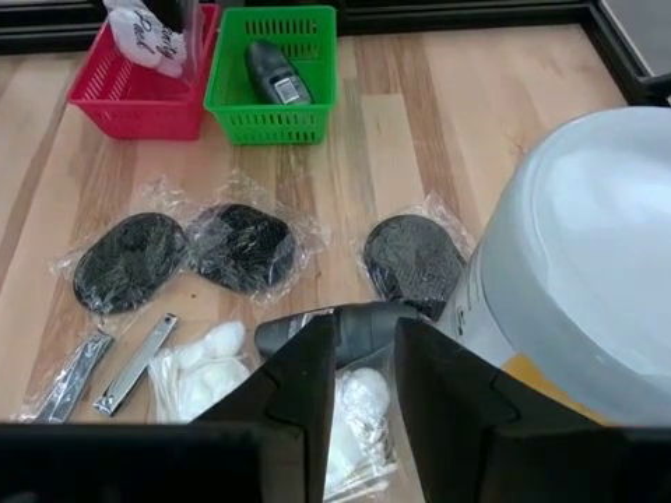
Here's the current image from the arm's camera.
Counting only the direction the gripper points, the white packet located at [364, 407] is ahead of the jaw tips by 12.7 centimetres.
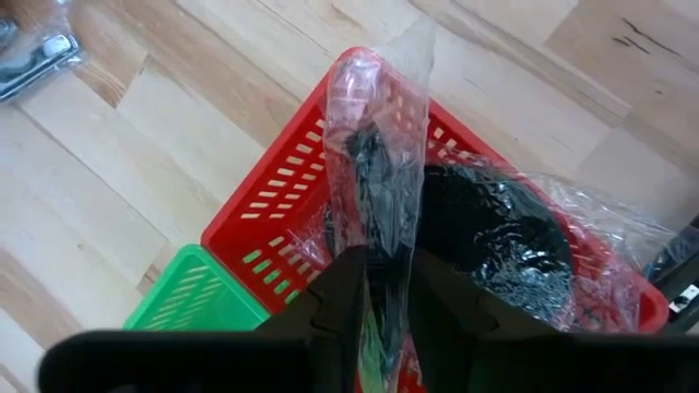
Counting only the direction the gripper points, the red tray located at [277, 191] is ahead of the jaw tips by 6.4 centimetres.
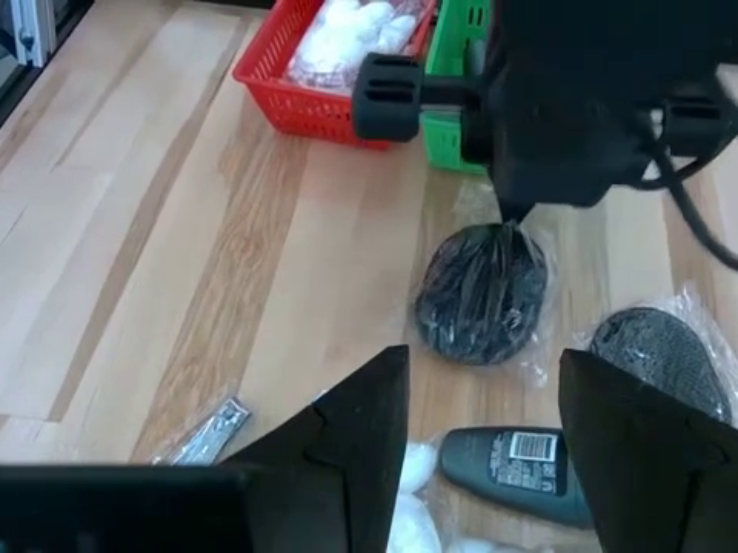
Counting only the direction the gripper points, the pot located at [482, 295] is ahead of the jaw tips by 17.2 centimetres.
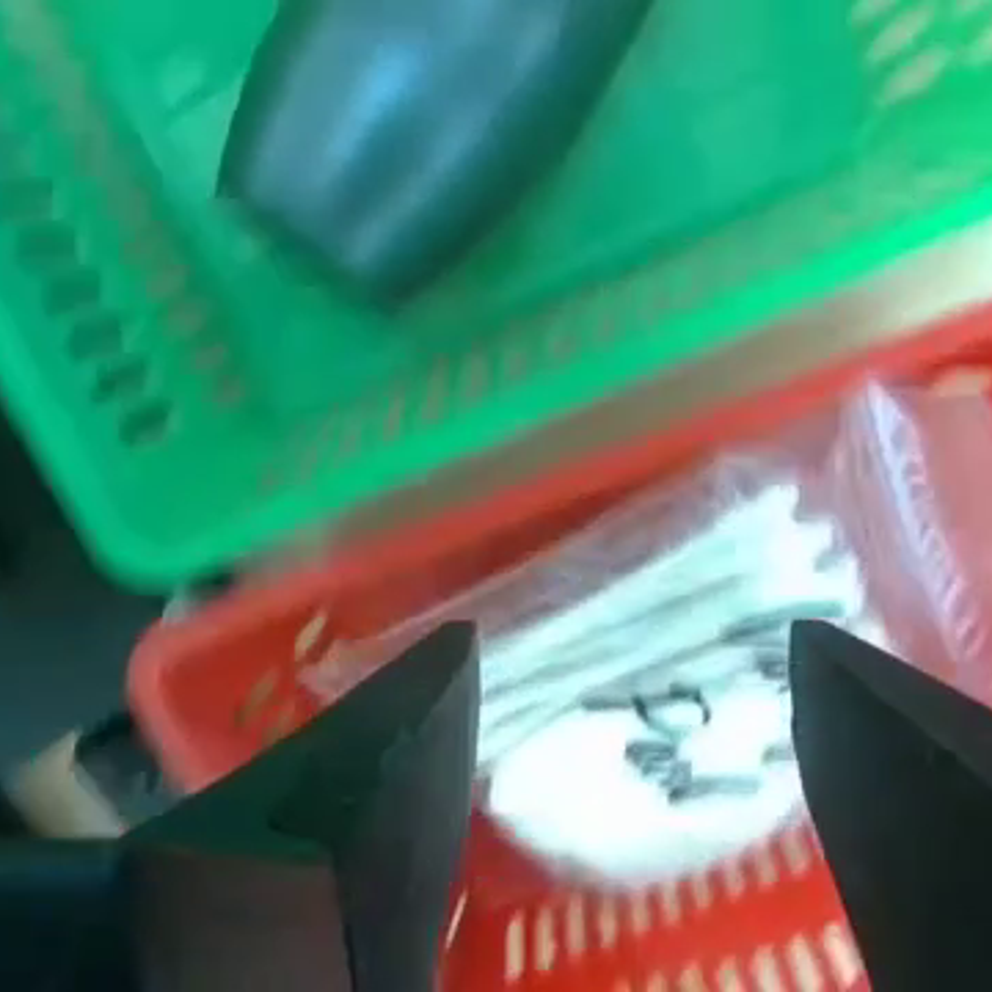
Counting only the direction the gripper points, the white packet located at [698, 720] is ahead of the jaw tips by 4.1 centimetres.
